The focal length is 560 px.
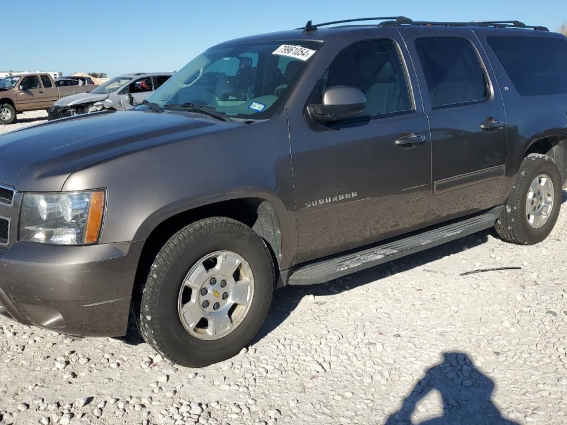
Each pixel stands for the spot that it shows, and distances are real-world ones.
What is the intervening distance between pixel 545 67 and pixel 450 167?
184cm

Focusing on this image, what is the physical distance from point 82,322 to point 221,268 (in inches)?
32.0

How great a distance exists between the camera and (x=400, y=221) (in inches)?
164

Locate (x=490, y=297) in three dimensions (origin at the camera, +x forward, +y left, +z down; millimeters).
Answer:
(4298, -1584, 649)

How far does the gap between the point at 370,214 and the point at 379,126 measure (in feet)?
2.02

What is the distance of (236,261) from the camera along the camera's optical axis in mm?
3325

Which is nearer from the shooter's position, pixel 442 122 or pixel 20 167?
pixel 20 167

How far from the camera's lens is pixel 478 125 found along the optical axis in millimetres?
4490

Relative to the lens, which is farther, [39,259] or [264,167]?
[264,167]

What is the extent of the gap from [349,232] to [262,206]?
707 millimetres

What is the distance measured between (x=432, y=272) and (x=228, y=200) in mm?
2268

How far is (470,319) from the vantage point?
3.95m

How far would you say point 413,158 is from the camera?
4.05 meters

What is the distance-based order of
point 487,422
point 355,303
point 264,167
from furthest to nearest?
point 355,303 → point 264,167 → point 487,422

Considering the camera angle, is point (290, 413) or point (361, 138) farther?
point (361, 138)

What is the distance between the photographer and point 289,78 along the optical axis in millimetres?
3689

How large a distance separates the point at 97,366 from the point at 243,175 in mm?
1482

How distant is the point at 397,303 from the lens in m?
4.20

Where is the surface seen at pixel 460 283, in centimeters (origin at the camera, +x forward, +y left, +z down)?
(456, -144, 58)

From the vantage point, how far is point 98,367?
3.39 m

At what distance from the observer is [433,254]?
526 cm

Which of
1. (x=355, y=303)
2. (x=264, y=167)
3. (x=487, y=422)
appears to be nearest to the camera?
(x=487, y=422)

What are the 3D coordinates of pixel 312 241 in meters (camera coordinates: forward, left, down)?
(3.68, -0.19, 0.19)
